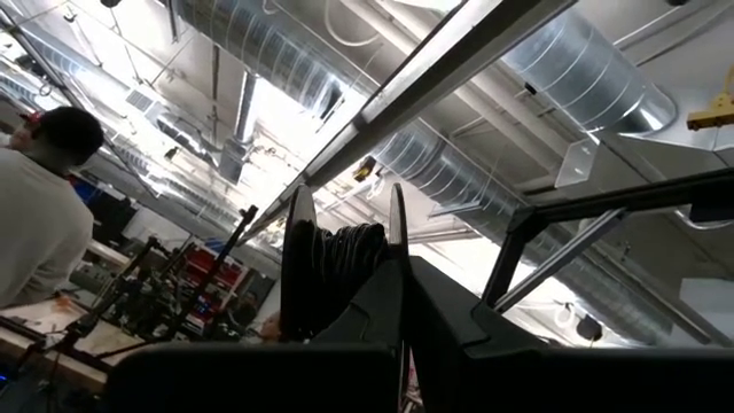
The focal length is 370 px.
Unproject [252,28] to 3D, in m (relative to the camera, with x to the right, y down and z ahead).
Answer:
(-0.737, -1.150, 2.337)

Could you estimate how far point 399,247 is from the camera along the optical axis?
0.110 metres

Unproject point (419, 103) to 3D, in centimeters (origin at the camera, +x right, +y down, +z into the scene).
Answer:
(20.8, -44.0, 154.3)

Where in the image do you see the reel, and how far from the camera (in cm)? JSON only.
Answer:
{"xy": [333, 275], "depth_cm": 11.7}

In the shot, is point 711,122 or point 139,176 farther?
point 139,176

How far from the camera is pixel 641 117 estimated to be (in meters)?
1.480

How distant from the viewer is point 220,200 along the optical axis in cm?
563.6

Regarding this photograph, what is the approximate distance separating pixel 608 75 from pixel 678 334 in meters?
2.905

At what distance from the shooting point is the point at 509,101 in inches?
88.83

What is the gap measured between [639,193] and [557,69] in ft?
3.460

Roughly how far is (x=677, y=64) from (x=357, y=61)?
5.600 feet

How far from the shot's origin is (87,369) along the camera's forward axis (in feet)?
5.637

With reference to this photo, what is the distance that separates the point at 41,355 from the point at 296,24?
2.212 m

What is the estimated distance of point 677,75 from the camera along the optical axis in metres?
1.648

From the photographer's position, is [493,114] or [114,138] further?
[114,138]

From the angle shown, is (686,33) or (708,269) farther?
(708,269)

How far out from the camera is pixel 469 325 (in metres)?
0.065

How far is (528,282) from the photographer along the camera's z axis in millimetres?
697
